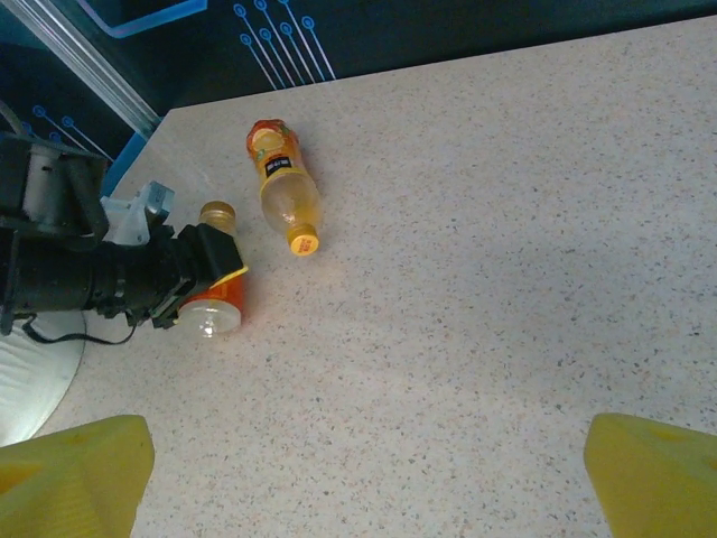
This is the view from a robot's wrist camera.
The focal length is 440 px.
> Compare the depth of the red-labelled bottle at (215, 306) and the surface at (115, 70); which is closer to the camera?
The red-labelled bottle at (215, 306)
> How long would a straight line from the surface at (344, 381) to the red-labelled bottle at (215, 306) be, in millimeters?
Roughly 142 millimeters
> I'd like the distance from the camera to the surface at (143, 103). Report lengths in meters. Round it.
Roughly 0.82 meters
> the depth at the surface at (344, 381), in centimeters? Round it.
Roughly 37 centimeters
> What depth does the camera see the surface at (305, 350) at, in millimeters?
Roughly 408 millimeters
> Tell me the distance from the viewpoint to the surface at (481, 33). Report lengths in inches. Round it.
Roughly 21 inches
